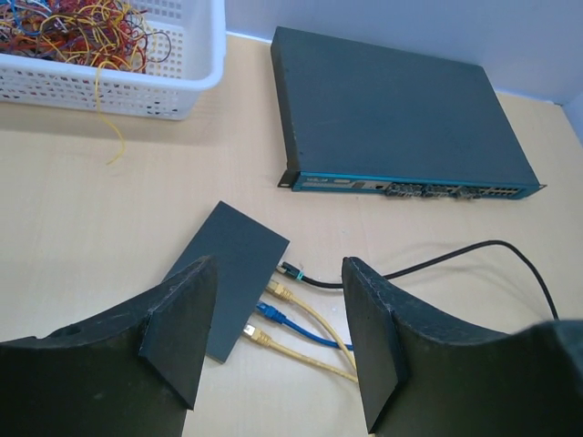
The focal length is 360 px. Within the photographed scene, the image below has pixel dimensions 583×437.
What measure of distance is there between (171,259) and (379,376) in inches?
14.16

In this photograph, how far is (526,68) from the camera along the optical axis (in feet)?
2.41

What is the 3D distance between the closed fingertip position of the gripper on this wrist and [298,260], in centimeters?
30.8

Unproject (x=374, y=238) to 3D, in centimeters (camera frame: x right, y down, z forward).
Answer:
(11.5, 2.2, 50.7)

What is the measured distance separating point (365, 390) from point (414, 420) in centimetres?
3.6

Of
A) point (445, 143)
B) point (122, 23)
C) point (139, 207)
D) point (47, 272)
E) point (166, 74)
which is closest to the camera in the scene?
point (47, 272)

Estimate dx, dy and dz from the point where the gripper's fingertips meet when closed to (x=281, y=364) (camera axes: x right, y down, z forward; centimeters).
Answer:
(-0.9, 14.0, 24.5)

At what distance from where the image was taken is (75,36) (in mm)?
431

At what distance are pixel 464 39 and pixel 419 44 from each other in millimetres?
83

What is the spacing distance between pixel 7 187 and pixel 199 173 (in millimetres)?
209

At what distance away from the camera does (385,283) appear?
0.11 metres

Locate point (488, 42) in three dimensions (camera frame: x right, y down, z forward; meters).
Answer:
(0.368, -0.343, 0.666)

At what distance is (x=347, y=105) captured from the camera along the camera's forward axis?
54.5cm

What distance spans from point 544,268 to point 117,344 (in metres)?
0.69

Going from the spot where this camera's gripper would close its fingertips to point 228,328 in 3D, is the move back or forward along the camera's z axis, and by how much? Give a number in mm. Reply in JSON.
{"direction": "forward", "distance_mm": 222}

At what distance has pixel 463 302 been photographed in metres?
0.50

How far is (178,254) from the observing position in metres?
0.41

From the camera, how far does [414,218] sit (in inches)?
21.45

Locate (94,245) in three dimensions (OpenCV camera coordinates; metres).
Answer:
(-0.220, 0.024, 0.390)

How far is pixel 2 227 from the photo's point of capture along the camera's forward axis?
37.1 centimetres

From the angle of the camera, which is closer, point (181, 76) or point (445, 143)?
point (181, 76)

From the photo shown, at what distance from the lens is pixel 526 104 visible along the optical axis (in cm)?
78.8

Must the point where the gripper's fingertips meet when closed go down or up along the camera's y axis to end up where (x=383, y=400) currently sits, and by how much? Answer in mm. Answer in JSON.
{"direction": "down", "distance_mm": 25}

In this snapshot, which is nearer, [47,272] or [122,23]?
[47,272]

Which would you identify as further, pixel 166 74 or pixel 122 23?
pixel 166 74

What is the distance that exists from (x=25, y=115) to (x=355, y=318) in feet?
1.63

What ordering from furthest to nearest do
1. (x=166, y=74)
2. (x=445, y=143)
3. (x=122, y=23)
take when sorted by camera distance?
(x=445, y=143), (x=166, y=74), (x=122, y=23)
